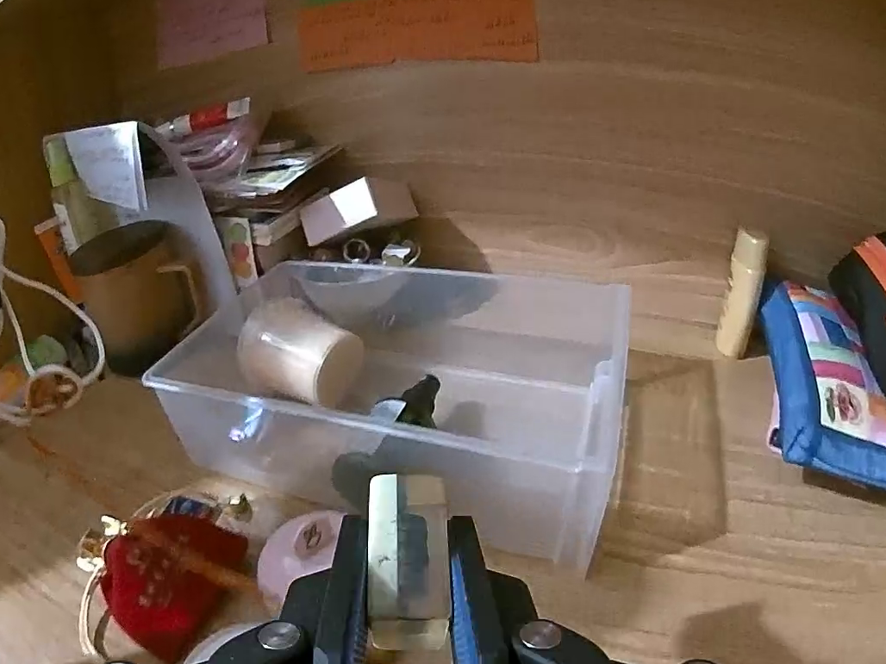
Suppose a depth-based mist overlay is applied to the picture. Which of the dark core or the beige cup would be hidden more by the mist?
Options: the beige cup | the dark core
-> the beige cup
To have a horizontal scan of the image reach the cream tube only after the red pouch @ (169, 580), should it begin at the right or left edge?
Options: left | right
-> left
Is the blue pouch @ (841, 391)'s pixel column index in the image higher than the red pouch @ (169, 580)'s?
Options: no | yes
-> yes
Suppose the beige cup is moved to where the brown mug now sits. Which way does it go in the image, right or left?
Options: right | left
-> left
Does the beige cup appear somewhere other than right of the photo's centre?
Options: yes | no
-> yes
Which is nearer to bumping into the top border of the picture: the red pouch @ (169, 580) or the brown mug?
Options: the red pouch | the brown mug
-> the brown mug
